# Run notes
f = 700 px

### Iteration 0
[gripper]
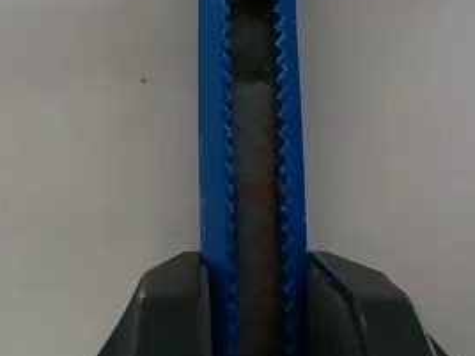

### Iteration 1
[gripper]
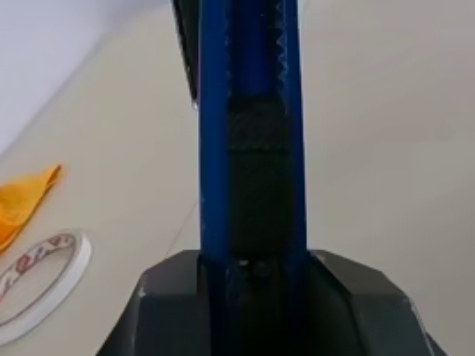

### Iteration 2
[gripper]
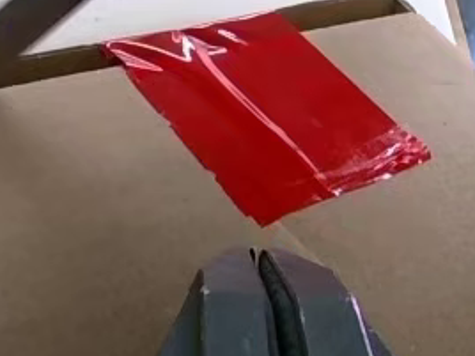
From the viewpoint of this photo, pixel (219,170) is 5.1 in away.
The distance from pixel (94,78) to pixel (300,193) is 1.9 in.
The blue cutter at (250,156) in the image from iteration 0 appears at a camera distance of 3.8 in.
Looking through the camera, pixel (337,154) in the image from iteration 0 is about 4.2 in away.
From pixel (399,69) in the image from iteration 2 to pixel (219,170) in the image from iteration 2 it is 2.5 in.
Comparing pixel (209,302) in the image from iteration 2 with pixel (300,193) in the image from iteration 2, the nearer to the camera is pixel (209,302) in the image from iteration 2.
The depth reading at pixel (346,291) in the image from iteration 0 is 3.1 in.
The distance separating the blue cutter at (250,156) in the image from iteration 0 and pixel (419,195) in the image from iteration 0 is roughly 1.1 in.
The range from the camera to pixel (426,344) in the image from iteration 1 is 2.7 in.
